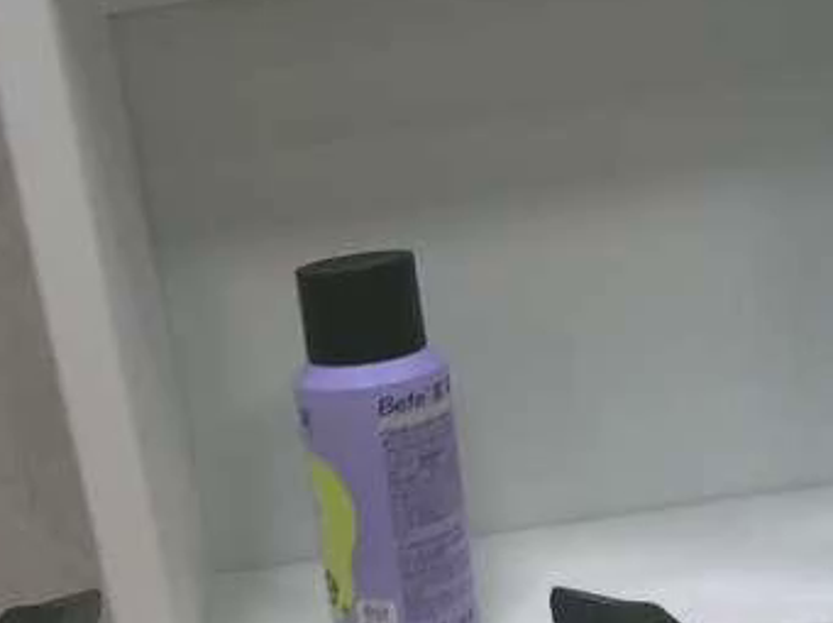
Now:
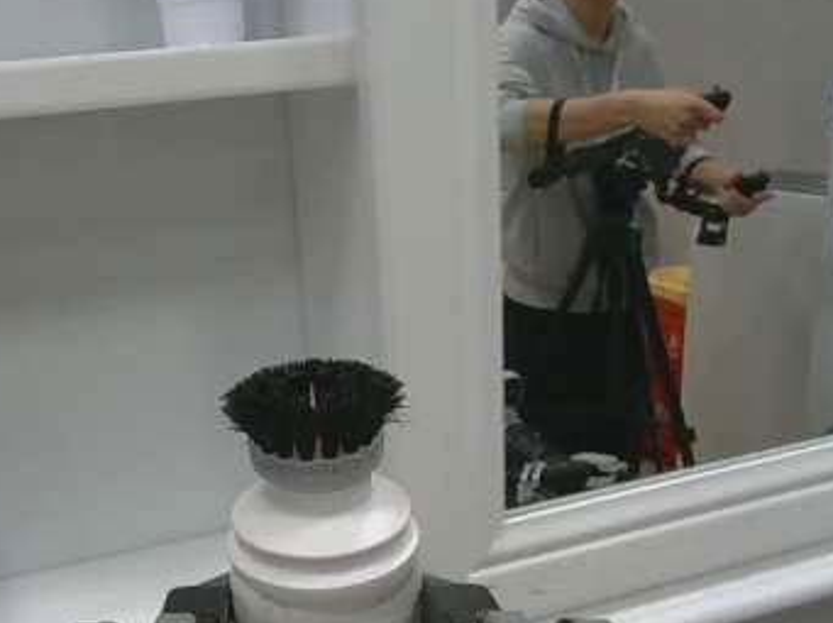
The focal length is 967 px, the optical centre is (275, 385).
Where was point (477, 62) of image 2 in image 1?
out of view
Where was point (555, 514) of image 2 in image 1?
out of view
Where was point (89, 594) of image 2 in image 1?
[619, 558]
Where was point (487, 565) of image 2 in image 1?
out of view
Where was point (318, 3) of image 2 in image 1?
out of view
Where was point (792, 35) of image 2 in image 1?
out of view
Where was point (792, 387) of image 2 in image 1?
out of view
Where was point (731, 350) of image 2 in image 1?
out of view
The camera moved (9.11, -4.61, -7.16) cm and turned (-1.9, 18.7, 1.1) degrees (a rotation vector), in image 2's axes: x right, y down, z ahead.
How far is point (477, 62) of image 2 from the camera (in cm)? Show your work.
In image 1: out of view, so can't triangulate
Depth ≈ 33.2 cm
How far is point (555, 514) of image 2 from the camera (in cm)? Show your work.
In image 1: out of view, so can't triangulate
Depth ≈ 40.0 cm
